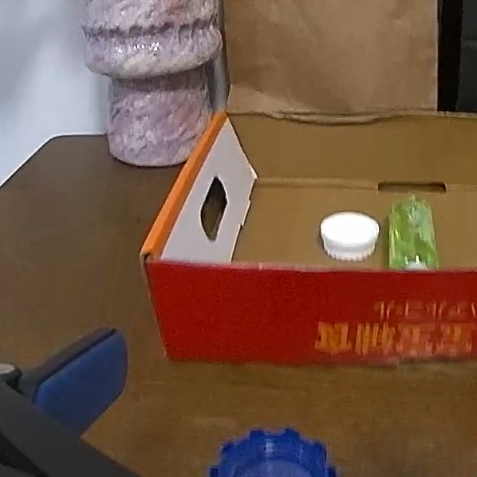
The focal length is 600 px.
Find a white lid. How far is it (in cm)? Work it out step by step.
Location: (346, 234)
Edges: (319, 236), (379, 236)
Size in the image = 379 - 319 = 60 px
Real size: about 4.2 cm
Depth = focal length * real size / size in the image = 600 * 4.2 / 60 = 42.0 cm
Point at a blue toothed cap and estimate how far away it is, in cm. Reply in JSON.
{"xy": [273, 466], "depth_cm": 24.0}
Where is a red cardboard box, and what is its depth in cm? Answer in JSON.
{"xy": [400, 315], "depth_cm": 30.0}
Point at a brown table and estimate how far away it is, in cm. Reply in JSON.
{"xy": [1, 258], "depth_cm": 41.4}
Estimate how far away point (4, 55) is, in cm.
63.1
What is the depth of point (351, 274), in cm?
28.7
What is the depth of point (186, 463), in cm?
26.0
